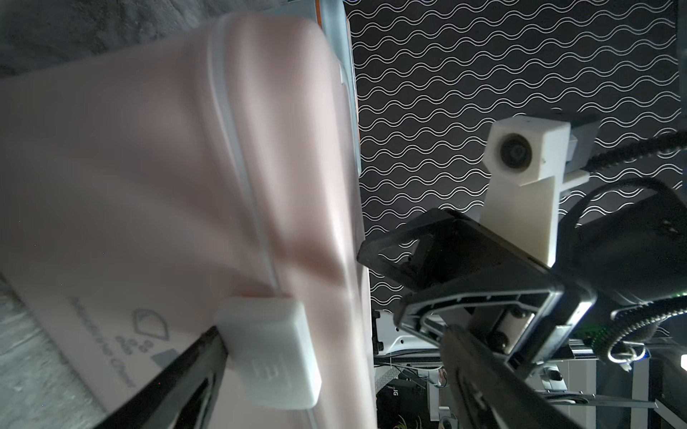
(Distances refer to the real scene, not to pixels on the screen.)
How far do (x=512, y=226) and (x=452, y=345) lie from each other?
106 millimetres

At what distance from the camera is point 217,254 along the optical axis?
0.09 meters

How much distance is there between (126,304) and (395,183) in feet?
2.12

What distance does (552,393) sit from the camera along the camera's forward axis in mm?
372

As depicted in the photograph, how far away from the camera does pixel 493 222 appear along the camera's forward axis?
17.0 cm

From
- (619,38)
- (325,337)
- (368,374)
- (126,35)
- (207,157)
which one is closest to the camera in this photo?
(207,157)

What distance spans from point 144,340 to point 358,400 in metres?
0.10

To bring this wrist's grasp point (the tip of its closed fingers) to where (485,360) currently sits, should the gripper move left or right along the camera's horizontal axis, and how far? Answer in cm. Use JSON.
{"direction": "right", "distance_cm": 4.4}

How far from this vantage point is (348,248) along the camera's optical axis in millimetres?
100

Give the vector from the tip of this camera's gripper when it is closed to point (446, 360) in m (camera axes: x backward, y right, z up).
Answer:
(0.002, 0.042, -0.007)

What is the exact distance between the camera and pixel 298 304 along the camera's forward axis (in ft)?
0.29

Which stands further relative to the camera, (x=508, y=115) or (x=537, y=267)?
(x=508, y=115)

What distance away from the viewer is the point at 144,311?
0.332 ft

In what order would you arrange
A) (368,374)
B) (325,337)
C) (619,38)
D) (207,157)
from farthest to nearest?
1. (619,38)
2. (368,374)
3. (325,337)
4. (207,157)

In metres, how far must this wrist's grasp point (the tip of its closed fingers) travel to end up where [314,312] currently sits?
0.01

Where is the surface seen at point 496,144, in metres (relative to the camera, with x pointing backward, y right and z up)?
(-0.151, 0.100, 0.035)

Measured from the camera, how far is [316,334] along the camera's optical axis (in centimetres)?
10.0

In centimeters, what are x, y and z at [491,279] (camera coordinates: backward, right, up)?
(-13.7, 8.8, -4.1)

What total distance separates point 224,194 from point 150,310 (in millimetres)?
65

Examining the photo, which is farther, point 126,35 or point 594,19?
point 594,19

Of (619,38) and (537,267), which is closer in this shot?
(537,267)

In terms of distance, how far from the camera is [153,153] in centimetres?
7.6

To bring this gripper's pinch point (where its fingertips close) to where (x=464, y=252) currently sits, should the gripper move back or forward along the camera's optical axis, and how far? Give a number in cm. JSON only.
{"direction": "forward", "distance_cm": 8.1}

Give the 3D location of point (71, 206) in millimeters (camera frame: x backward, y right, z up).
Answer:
(-87, -97, -1)

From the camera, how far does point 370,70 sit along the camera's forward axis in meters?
0.67

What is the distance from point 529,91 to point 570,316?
2.241 ft

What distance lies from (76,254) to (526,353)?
0.23 m
